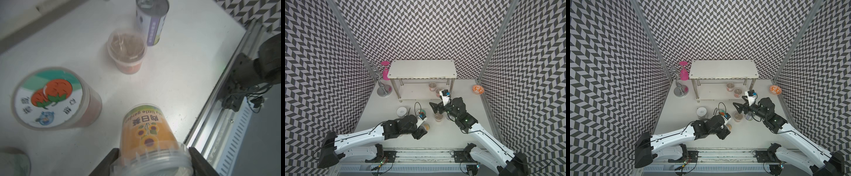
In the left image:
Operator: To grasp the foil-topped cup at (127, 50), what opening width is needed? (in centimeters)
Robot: About 7.9 cm, judging by the image.
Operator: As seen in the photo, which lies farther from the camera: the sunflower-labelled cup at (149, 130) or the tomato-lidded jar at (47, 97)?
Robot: Probably the tomato-lidded jar.
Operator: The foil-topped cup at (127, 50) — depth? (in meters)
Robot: Roughly 0.202 m.
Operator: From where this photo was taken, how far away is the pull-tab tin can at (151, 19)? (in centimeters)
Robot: 21.5 cm.
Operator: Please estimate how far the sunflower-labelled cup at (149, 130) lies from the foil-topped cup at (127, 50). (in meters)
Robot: approx 0.172 m
